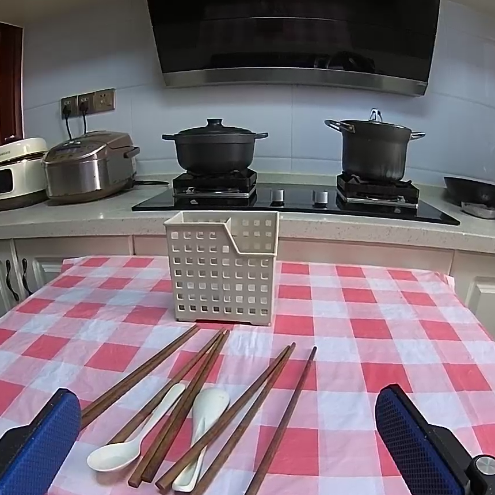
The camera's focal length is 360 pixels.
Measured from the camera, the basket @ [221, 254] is 46.5 centimeters away.
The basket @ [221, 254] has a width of 14.2 centimeters.
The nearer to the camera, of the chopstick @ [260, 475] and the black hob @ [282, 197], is the chopstick.
